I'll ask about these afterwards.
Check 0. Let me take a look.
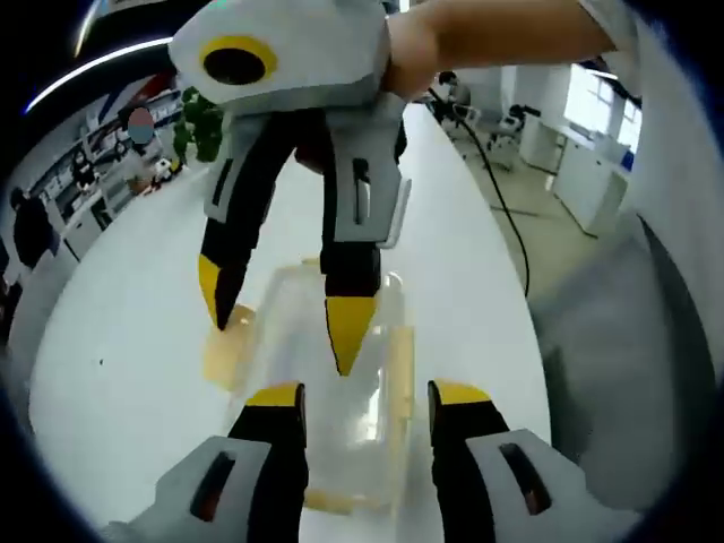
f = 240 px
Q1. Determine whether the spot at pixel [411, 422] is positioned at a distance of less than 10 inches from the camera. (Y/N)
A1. Y.

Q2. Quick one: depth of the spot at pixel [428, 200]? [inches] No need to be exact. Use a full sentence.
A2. The spot at pixel [428, 200] appears at a camera distance of 16 inches.

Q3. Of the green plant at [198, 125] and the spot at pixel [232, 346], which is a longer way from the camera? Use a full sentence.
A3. Checking the green plant at [198, 125] against the spot at pixel [232, 346], the farther from the camera turns out to be the green plant at [198, 125].

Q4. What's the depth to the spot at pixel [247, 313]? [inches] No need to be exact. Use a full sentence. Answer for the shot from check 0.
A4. The spot at pixel [247, 313] has a depth from the camera of 6 inches.

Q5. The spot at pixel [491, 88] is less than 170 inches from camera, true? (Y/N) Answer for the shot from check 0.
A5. Y.

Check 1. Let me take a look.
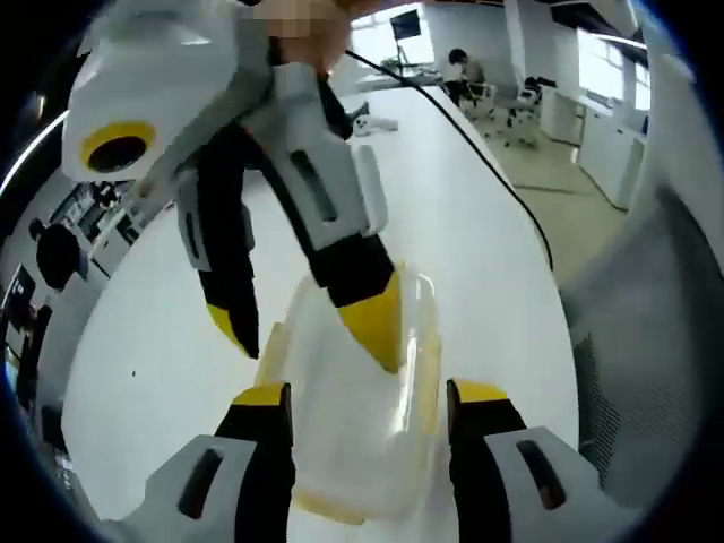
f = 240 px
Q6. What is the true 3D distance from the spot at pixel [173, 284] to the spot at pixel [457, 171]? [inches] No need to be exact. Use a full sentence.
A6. The straight-line distance between the spot at pixel [173, 284] and the spot at pixel [457, 171] is 23 inches.

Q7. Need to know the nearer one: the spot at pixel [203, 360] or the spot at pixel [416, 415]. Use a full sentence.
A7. Between the spot at pixel [416, 415] and the spot at pixel [203, 360], the nearer to the camera turns out to be the spot at pixel [416, 415].

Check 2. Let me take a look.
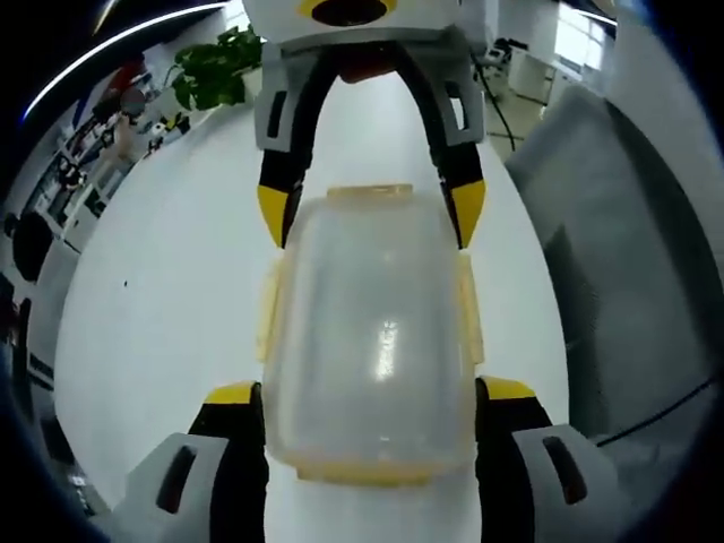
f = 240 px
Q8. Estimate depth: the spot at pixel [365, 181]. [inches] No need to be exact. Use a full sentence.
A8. The camera sees the spot at pixel [365, 181] at a depth of 11 inches.

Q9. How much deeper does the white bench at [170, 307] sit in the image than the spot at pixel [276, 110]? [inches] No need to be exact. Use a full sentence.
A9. The depth gap between the spot at pixel [276, 110] and the farther white bench at [170, 307] is 5 inches.

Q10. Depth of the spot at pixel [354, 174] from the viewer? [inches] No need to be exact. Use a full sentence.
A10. From the lens, the spot at pixel [354, 174] is about 11 inches away.

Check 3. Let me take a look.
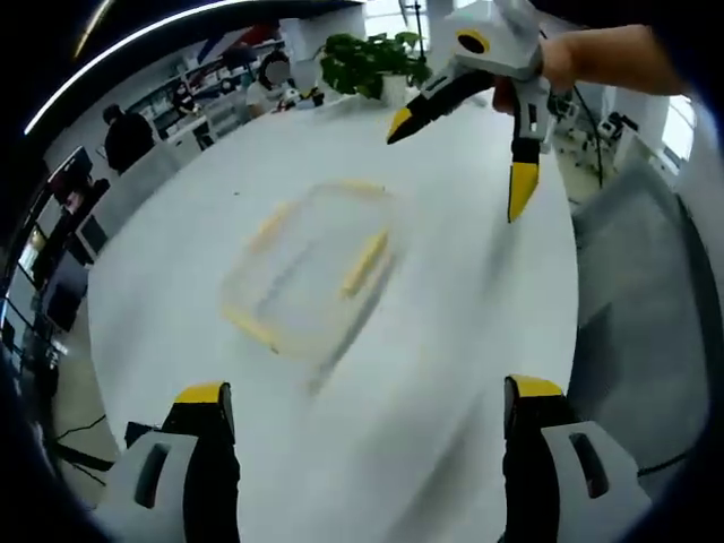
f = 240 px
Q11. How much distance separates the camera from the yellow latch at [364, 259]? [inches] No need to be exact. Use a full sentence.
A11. The distance between the lens and the yellow latch at [364, 259] is 7 inches.

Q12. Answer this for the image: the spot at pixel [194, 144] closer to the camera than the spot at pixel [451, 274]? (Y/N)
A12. N.

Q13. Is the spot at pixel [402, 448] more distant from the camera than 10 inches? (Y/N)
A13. N.

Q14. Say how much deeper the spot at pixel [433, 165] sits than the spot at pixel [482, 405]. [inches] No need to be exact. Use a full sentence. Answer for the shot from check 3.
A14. Taking the spot at pixel [482, 405] as the reference, the spot at pixel [433, 165] is farther away by 9 inches.

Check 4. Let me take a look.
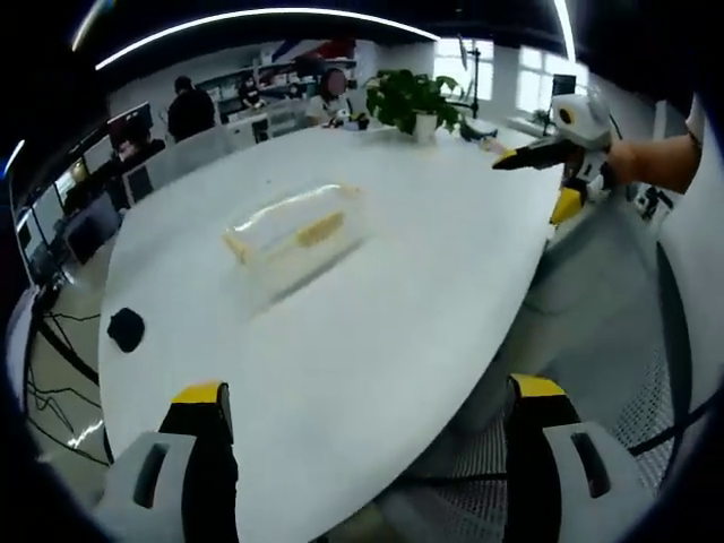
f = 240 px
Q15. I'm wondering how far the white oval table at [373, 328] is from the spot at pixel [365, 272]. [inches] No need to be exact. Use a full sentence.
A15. The white oval table at [373, 328] lies at a distance from the spot at pixel [365, 272] of about 3 inches.

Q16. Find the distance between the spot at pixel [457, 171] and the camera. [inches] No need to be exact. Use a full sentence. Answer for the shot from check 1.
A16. By my estimate, the spot at pixel [457, 171] is 16 inches from the camera.

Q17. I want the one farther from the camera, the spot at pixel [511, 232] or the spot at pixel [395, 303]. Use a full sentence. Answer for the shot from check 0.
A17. From the camera's viewpoint, the farther of the spot at pixel [511, 232] and the spot at pixel [395, 303] is the spot at pixel [511, 232].

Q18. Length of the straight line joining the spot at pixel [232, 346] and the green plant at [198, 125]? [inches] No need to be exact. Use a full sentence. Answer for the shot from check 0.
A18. The distance separating the spot at pixel [232, 346] and the green plant at [198, 125] is roughly 21 inches.

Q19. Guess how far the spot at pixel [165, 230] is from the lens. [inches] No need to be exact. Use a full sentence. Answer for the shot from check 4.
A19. The estimated depth of the spot at pixel [165, 230] from the camera is 17 inches.

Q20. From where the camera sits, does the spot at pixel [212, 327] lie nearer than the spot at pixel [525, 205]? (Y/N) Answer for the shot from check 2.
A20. Y.

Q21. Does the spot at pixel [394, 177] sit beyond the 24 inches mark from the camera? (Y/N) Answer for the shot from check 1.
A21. N.

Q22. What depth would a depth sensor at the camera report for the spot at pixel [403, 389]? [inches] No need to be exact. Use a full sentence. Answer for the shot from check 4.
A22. The camera is separated from the spot at pixel [403, 389] by 8 inches.

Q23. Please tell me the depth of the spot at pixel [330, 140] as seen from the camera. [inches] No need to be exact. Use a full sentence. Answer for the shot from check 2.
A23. From the lens, the spot at pixel [330, 140] is about 13 inches away.

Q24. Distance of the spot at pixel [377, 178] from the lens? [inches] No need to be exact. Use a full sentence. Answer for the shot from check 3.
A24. The estimated depth of the spot at pixel [377, 178] from the camera is 15 inches.

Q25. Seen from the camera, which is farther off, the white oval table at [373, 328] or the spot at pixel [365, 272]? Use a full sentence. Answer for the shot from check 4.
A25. Depth comparison of the white oval table at [373, 328] and the spot at pixel [365, 272]: the farther is the spot at pixel [365, 272].

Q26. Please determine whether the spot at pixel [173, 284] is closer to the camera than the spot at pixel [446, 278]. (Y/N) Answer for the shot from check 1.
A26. N.

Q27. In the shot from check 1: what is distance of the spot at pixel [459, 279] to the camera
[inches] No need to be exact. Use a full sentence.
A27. The estimated depth of the spot at pixel [459, 279] from the camera is 10 inches.

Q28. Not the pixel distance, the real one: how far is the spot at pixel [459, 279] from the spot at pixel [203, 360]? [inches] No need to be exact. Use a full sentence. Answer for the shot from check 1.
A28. As the crow flies, the spot at pixel [459, 279] to the spot at pixel [203, 360] is 13 inches.

